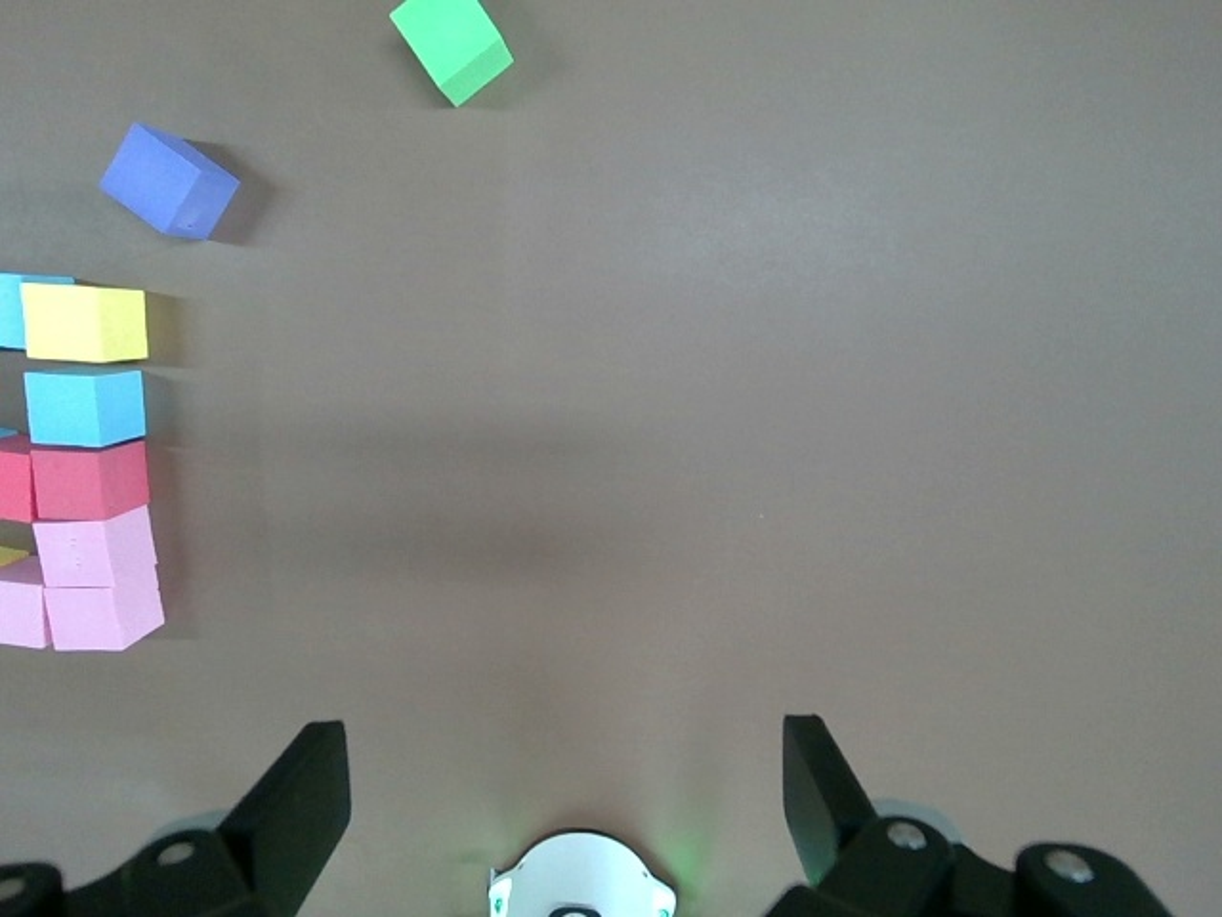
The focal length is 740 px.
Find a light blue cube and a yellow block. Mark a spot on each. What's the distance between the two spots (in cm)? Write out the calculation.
Light blue cube: at (90, 409), depth ≈ 61.1 cm
Yellow block: at (73, 323), depth ≈ 59.0 cm
Gap in the image plane ≈ 6.8 cm
Depth gap = 61.1 - 59.0 = 2.1 cm
Straight-line distance = √(gap in the image plane² + depth gap²) = √(6.8² + 2.1²) = 7.1 cm
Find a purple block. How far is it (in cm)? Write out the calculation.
Pixel: (159, 176)
Edges: (145, 219), (193, 147)
Size in pixels = √((193 - 145)² + (219 - 147)²) = 87 px
Actual size ≈ 6.8 cm
Depth = focal length · actual size / size in pixels = 740 · 6.8 / 87 = 57.8 cm
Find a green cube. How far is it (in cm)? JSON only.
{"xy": [451, 37], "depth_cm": 54.2}
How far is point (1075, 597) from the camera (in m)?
0.68
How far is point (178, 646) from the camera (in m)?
0.72
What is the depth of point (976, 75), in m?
0.59
